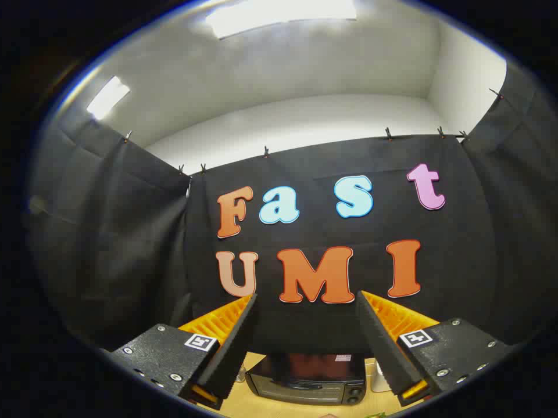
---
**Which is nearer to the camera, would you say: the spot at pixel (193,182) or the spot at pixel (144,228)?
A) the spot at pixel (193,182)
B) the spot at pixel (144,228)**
B)

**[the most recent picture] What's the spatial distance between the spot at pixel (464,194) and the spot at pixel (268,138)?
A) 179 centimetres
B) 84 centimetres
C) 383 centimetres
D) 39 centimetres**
A)

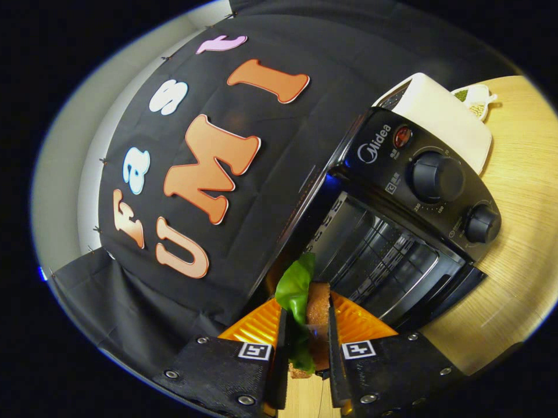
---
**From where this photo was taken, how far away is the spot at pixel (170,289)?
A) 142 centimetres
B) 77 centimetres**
B)

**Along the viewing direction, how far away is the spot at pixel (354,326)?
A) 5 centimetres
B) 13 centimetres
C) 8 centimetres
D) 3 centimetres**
C)

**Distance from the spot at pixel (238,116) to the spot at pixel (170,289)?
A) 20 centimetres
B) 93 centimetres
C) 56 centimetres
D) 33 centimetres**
B)

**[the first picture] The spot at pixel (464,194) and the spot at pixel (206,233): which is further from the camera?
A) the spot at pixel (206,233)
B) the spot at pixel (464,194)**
A)

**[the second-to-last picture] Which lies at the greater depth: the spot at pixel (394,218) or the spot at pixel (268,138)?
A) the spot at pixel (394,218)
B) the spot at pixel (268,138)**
B)

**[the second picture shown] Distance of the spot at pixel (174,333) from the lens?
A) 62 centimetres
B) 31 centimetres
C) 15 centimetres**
A)

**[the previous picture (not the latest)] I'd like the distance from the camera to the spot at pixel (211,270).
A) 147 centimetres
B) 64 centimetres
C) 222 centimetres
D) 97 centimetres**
D)

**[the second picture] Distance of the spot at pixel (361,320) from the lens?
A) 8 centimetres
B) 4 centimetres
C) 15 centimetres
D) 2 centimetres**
A)

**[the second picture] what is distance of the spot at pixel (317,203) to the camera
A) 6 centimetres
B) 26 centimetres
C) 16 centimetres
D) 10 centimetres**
D)

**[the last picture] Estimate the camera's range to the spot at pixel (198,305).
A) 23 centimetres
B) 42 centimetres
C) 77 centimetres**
C)

